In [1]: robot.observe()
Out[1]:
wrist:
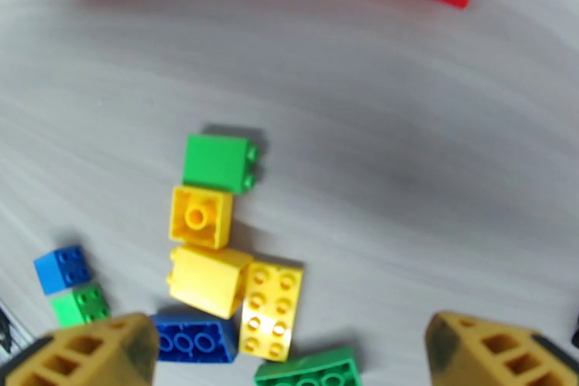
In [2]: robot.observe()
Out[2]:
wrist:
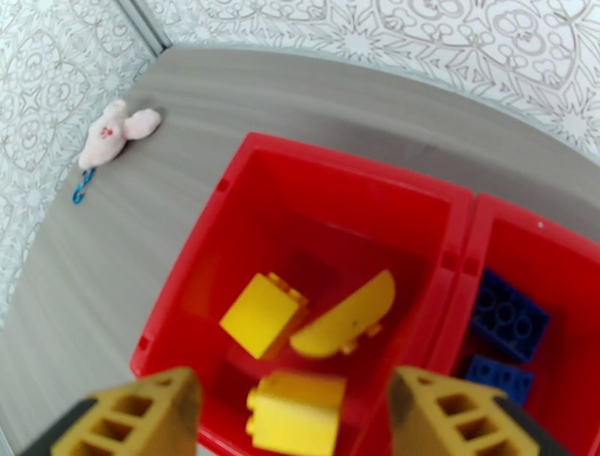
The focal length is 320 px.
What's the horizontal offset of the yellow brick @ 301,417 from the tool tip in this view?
Best guess: 0.1 cm to the left.
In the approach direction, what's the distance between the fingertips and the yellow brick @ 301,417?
1.1 cm ahead.
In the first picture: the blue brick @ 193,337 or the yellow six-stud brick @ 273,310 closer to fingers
The yellow six-stud brick, it's closer.
